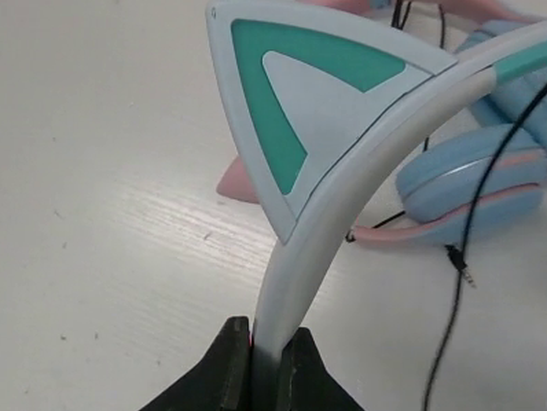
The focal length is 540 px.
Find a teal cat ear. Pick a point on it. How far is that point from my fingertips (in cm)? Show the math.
Where the fingertips would meet: pixel (270, 334), depth ≈ 14.9 cm
Teal cat ear: pixel (309, 76), depth ≈ 11.4 cm
Forward = object depth - fingertip depth = 11.4 - 14.9 = -3.5 cm
Right of the fingertips ≈ 1.0 cm
Down from the fingertips ≈ -5.9 cm
Total distance = √(forward² + right² + down²) = √((-3.5)² + 1.0² + (-5.9)²) = 6.9 cm
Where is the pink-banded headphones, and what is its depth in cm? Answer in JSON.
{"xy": [437, 183], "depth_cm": 30.8}
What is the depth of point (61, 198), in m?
0.40
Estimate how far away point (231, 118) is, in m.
0.12
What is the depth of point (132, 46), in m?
0.40
